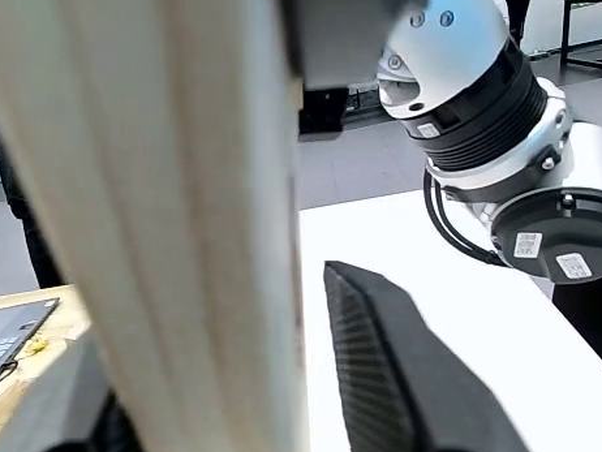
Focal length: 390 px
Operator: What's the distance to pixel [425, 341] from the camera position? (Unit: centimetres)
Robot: 6.7
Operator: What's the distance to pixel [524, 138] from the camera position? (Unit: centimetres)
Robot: 24.0
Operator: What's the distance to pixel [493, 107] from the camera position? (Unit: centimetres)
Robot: 23.1
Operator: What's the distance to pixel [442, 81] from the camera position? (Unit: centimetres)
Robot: 22.0
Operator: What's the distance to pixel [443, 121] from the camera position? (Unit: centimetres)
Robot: 23.8
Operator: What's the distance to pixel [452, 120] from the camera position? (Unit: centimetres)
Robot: 23.6
